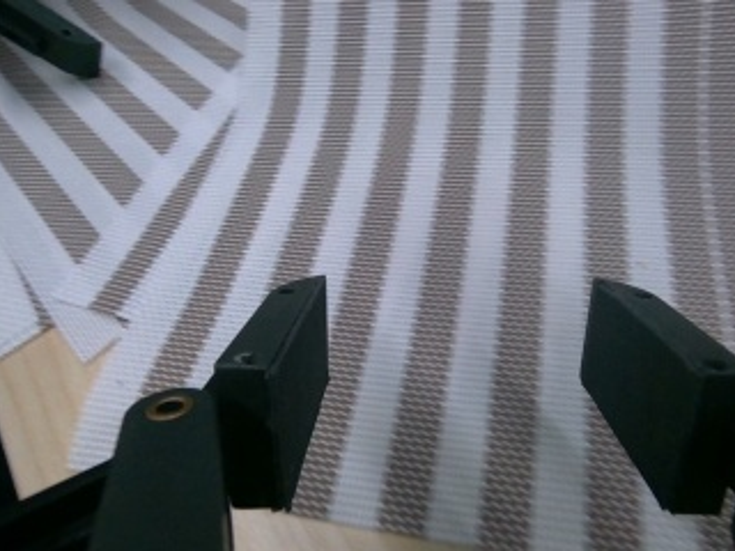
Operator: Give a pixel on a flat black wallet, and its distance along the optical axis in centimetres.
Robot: Flat black wallet not visible
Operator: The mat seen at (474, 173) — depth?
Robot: Around 16.2 cm
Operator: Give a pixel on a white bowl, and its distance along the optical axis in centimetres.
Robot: No white bowl in view
